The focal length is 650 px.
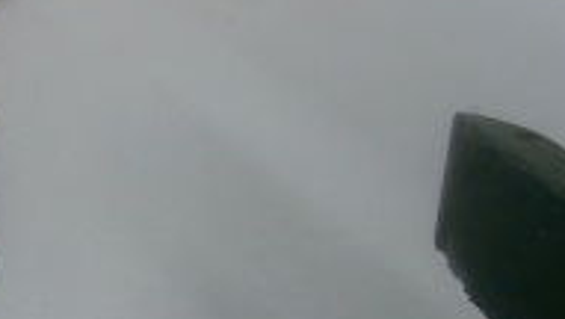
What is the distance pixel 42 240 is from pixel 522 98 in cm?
14.9

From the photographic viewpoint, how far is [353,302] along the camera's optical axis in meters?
0.180

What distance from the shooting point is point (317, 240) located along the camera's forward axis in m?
0.187

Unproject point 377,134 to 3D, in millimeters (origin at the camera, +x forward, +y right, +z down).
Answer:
(201, 27, -8)

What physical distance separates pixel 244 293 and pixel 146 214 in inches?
1.44

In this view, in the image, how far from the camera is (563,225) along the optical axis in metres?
0.082

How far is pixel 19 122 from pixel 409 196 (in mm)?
123

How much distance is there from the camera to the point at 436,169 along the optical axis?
0.647ft

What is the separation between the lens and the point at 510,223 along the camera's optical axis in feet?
0.300

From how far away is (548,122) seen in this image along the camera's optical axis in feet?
0.670

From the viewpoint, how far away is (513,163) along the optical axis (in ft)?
0.296

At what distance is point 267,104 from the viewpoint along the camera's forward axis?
0.673 feet

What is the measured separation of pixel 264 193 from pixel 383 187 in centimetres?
3.4

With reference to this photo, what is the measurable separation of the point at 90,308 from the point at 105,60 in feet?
0.272

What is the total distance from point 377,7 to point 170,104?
77 millimetres

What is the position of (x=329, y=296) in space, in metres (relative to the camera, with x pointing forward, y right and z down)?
(0.180, 0.011, 0.036)

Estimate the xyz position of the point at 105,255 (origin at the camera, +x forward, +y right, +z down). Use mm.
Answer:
(183, -51, 28)

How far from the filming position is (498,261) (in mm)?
95
